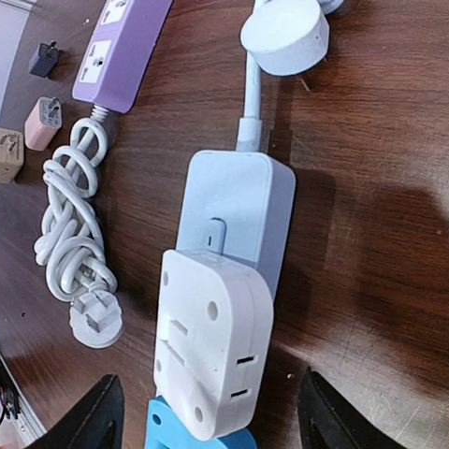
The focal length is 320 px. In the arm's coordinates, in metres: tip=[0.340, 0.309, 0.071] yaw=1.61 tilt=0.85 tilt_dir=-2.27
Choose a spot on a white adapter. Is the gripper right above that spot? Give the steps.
White adapter: at (216, 311)
Going straight down, the gripper lands at: (210, 392)
Offset right in the image ≈ 0.001 m
Offset up in the image ≈ 0.027 m
Image right, in the arm's axes = (cos(yaw), sin(yaw)) = (cos(1.61), sin(1.61)) = (-0.039, 0.999)
Image up, in the arm's axes = (-sin(yaw), cos(yaw)) = (-0.999, -0.039)
Move = offset right * image right + offset up * image up = 0.001 * (-0.039, 0.999) + 0.027 * (-0.999, -0.039) = (-0.027, 0.000) m
Target = tip + move = (0.340, 0.309) + (-0.027, 0.000) = (0.313, 0.309) m
Length of the move = sqrt((-0.027)^2 + 0.000^2) = 0.027 m
Lined up (within 0.02 m)? 0.027 >= 0.02, so no
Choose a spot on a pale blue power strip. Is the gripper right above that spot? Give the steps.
Pale blue power strip: at (166, 432)
Going straight down, the gripper lands at: (210, 392)
Offset right in the image ≈ -0.037 m
Offset up in the image ≈ -0.037 m
Image right, in the arm's axes = (cos(yaw), sin(yaw)) = (cos(1.61), sin(1.61)) = (-0.039, 0.999)
Image up, in the arm's axes = (-sin(yaw), cos(yaw)) = (-0.999, -0.039)
Move = offset right * image right + offset up * image up = -0.037 * (-0.039, 0.999) + (-0.037) * (-0.999, -0.039) = (0.038, -0.036) m
Target = tip + move = (0.340, 0.309) + (0.038, -0.036) = (0.378, 0.273) m
Length of the move = sqrt(0.038^2 + (-0.036)^2) = 0.052 m
Lined up (within 0.02 m)? 0.052 >= 0.02, so no
